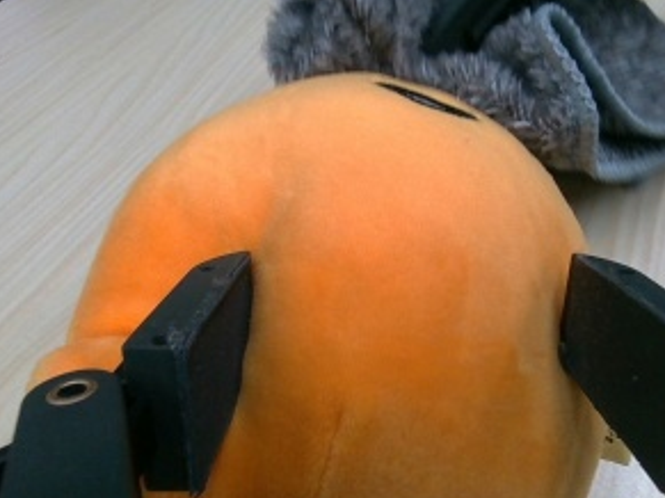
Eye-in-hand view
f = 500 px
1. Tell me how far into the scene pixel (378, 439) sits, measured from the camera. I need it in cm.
Relative to the camera, pixel (378, 439) sits at a depth of 8.2 cm.
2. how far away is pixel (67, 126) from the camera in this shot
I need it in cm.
From the lens, pixel (67, 126) is about 30.8 cm away.
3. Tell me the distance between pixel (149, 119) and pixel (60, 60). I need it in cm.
Pixel (60, 60) lies at a distance from pixel (149, 119) of about 12.9 cm.
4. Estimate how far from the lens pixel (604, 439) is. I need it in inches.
Pixel (604, 439) is at a depth of 3.8 in.
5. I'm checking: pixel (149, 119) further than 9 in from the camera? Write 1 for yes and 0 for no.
1
